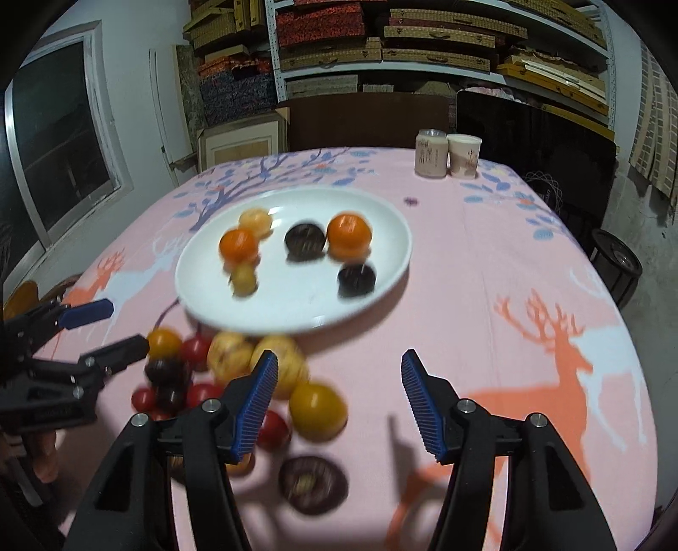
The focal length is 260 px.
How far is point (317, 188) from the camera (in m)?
0.351
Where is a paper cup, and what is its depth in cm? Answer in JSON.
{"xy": [465, 148], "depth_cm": 39.4}
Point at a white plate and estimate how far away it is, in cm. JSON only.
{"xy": [295, 297], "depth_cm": 23.8}
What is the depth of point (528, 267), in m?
0.244
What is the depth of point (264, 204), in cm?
34.5
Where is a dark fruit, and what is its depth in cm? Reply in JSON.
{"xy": [356, 280], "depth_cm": 21.5}
